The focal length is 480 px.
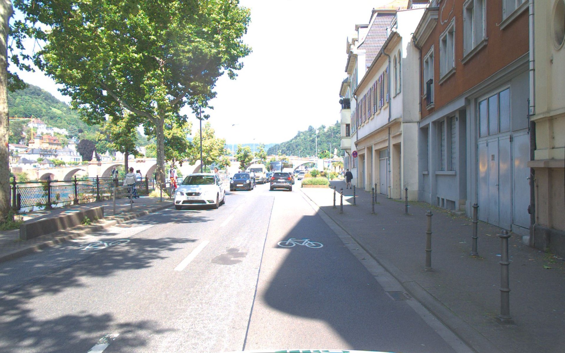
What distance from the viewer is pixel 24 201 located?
17.7 meters

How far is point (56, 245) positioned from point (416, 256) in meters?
7.41

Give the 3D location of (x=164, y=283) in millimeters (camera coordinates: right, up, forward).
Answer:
(-1676, -1428, 6500)

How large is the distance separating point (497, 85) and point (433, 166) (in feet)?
24.8

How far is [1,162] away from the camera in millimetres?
12145

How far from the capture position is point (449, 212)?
15428 mm

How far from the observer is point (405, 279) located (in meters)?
6.79

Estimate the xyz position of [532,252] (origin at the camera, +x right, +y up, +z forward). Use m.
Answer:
(4.17, -1.28, 8.10)

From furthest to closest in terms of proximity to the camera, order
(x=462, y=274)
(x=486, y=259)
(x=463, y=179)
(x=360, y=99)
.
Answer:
(x=360, y=99) → (x=463, y=179) → (x=486, y=259) → (x=462, y=274)

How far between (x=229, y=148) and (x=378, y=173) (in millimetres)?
48789

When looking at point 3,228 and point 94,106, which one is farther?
point 94,106

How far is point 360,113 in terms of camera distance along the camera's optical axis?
1508 inches

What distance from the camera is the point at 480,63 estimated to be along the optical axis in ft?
43.3

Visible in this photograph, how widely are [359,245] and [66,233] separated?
22.7 feet

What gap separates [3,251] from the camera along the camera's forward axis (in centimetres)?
892

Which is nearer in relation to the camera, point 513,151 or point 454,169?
point 513,151

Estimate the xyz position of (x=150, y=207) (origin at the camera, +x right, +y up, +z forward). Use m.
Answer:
(-5.59, -1.31, 19.39)

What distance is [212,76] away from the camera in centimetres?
2985

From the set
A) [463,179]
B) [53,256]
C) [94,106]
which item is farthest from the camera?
[94,106]

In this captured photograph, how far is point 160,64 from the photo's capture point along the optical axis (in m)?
28.6

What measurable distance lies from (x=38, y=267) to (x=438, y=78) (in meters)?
15.7

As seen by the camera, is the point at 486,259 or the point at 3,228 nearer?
the point at 486,259

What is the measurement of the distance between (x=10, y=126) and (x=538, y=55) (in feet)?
41.1
